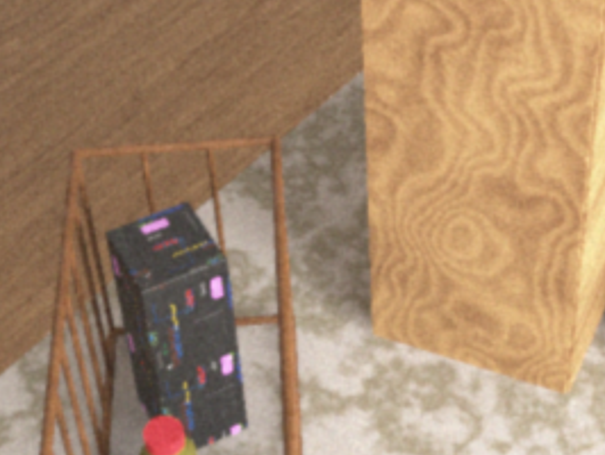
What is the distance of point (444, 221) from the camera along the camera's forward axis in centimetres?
121.6

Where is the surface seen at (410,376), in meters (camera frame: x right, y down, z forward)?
(0.094, 0.130, 1.319)

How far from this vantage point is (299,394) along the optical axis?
1302mm

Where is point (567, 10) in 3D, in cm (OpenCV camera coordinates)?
(18.1, -14.9, 102.1)

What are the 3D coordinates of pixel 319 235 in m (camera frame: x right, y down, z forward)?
(0.016, 0.008, 1.449)

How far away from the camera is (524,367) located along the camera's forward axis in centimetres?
129.4

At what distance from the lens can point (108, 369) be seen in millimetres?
1328

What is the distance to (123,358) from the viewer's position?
4.439 ft

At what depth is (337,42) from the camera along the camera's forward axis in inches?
116.60

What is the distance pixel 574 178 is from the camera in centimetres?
112.2

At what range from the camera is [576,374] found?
4.294 ft

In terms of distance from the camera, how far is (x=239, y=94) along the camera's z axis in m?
2.861
